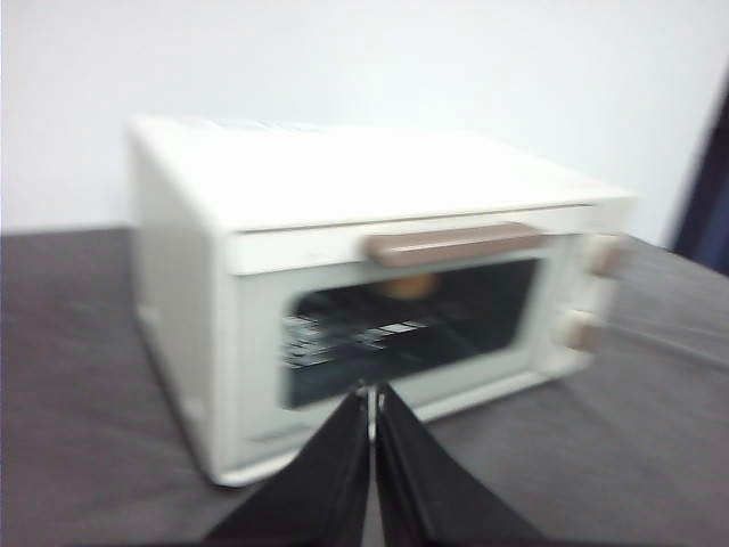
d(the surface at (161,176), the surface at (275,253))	110 millimetres
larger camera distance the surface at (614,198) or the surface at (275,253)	the surface at (614,198)
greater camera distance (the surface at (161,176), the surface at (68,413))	the surface at (68,413)
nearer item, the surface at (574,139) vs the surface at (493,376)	the surface at (493,376)
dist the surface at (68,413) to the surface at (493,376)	338 millimetres
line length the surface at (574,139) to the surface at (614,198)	638 millimetres
